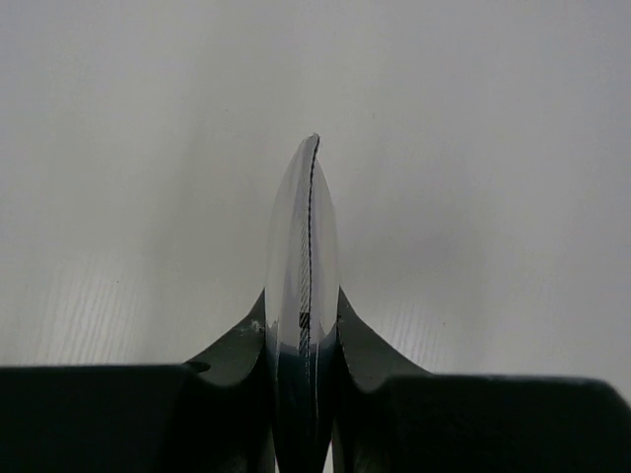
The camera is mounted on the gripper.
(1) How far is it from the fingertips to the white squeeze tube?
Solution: 6.4 cm
